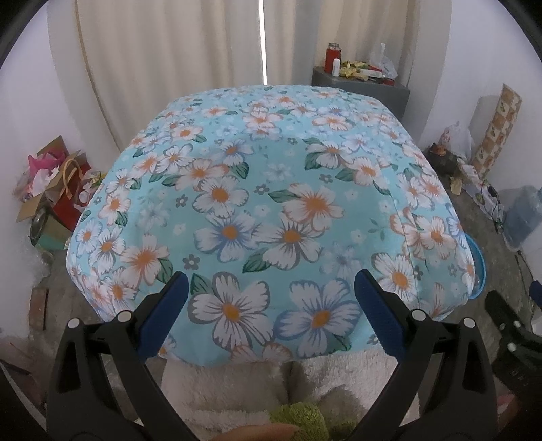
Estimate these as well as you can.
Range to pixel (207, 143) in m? ~0.324 metres
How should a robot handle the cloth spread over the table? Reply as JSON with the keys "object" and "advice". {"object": "floral tablecloth", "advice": "Pinch it gently at an edge and lift slowly so it doesn't snag or bunch up."}
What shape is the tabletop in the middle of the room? It looks roughly rectangular with rounded corners.
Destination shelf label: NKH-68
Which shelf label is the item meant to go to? NKH-68
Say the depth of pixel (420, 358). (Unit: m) ~0.041 metres
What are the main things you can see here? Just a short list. Floral-covered table, curtains, black gripper fingers, cardboard box, plastic bags
